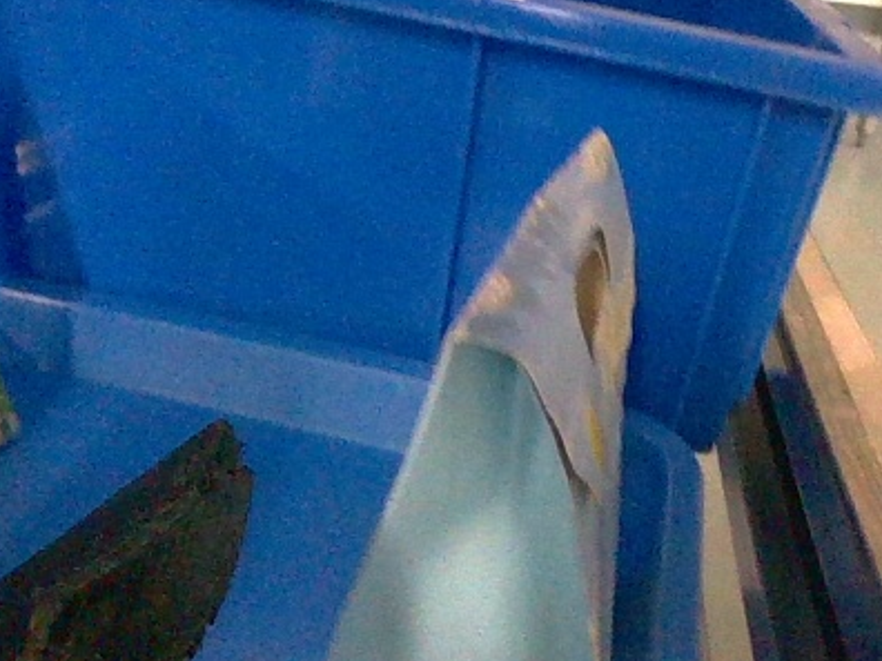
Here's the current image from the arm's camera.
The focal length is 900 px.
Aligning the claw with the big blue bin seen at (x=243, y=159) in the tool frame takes 4.8 in left and 2.6 in down.
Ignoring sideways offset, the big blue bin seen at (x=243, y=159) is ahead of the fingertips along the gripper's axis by 8.9 in.
